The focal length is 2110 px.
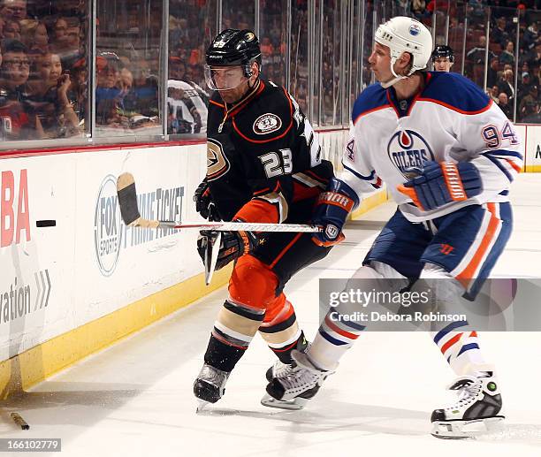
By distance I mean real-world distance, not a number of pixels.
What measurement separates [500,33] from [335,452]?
2879cm

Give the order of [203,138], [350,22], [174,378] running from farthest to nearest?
1. [350,22]
2. [203,138]
3. [174,378]

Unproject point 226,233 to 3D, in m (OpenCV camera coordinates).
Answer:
(-0.13, 0.02, 6.46)

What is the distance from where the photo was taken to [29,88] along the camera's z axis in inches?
309

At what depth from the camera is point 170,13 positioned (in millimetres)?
11050

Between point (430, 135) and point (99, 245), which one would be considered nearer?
point (430, 135)

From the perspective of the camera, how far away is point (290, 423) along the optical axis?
6.41 m

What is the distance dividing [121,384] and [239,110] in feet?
4.37

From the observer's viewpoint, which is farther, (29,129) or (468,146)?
(29,129)

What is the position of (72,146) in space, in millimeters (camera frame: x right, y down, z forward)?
(-777, -323, 8280)

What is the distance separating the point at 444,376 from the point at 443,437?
1728 millimetres

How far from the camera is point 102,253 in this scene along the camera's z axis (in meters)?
8.56

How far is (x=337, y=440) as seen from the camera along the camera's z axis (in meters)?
6.06

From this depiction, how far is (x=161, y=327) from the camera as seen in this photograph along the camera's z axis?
9521mm

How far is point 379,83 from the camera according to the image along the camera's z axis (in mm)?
6231

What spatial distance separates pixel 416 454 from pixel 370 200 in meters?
15.8

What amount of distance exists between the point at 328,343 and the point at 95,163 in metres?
2.21

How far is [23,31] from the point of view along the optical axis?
7.63 m

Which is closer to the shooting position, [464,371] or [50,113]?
[464,371]

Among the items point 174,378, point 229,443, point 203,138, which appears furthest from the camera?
point 203,138

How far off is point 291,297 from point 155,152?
156 cm

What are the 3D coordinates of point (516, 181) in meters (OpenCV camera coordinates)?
(3.35, -0.64, 28.64)

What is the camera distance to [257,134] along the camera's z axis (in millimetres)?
6386
